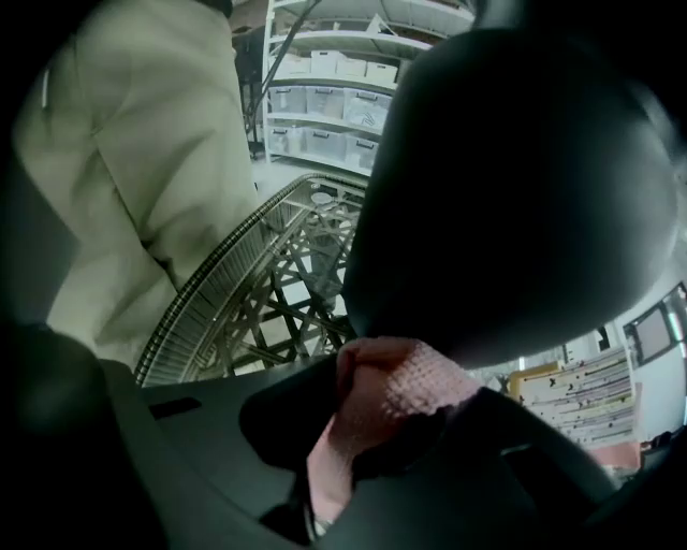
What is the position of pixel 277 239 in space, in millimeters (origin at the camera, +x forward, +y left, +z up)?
(193, 90, 46)

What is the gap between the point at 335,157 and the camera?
1442 mm

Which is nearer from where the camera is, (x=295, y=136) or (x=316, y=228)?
(x=316, y=228)

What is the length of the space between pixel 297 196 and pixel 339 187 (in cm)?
7.7

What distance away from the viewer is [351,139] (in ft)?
4.08

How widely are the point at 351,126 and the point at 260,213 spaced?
1545 mm

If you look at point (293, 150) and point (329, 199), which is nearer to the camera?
point (329, 199)

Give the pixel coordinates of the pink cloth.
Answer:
(398,392)

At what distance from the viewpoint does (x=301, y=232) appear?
203 mm

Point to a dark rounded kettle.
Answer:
(514, 183)

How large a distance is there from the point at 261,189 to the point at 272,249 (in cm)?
156.3

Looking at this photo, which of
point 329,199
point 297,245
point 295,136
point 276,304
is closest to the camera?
point 276,304

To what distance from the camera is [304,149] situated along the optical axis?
145.5 centimetres

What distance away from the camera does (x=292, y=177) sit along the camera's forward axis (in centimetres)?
145.5

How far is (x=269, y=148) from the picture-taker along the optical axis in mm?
1519

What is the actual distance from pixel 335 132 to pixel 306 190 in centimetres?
155.2

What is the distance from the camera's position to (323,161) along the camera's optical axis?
1492 mm

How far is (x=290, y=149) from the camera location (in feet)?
4.86

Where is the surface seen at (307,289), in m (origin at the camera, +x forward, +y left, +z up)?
(0.165, 0.042, -0.015)
